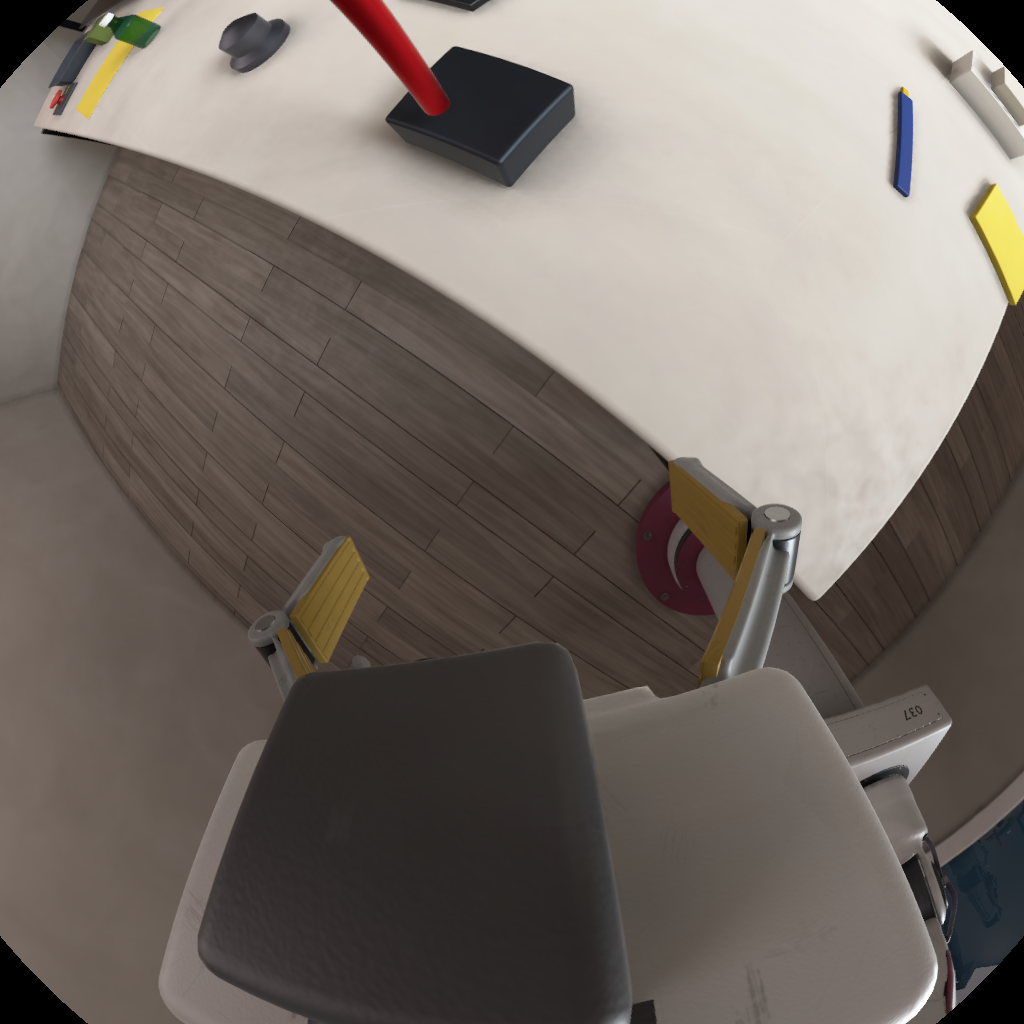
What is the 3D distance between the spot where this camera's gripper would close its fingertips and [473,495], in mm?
1010

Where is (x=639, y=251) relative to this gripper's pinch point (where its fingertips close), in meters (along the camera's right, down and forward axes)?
(0.093, -0.192, 0.064)

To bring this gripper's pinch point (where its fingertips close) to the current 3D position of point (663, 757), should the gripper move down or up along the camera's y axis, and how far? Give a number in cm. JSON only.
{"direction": "down", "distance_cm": 2.5}

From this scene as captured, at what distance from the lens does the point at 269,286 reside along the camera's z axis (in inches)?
40.53

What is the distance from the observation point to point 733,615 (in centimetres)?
7.8

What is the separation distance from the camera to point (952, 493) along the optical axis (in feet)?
2.77

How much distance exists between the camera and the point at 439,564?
1.28 m

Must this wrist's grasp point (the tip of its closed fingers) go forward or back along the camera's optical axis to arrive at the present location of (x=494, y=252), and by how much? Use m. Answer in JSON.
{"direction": "forward", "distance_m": 0.081}

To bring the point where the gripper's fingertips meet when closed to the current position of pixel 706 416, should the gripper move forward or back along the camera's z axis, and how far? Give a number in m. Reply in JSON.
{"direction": "forward", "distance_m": 0.099}

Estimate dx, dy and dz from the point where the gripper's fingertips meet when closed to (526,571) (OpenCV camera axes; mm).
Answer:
(46, 180, 1063)

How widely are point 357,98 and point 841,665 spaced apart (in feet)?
6.71

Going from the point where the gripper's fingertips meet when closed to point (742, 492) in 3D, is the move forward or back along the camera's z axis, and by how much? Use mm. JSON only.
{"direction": "forward", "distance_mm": 113}

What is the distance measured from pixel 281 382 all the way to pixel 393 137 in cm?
115.0

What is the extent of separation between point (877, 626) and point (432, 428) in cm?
183.0

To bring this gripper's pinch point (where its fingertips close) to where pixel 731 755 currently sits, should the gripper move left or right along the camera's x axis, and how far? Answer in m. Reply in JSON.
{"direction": "right", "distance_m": 0.027}

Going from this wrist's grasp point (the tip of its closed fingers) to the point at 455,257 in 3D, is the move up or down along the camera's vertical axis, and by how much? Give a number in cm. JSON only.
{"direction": "up", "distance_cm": 19.7}

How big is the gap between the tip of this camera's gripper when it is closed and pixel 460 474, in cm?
100.3

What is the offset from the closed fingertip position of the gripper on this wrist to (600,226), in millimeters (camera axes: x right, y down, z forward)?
(65, -211, 62)

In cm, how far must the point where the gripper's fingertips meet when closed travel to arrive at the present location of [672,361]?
18.7

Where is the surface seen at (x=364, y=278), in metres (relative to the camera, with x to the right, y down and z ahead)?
(-0.435, -0.688, 0.988)
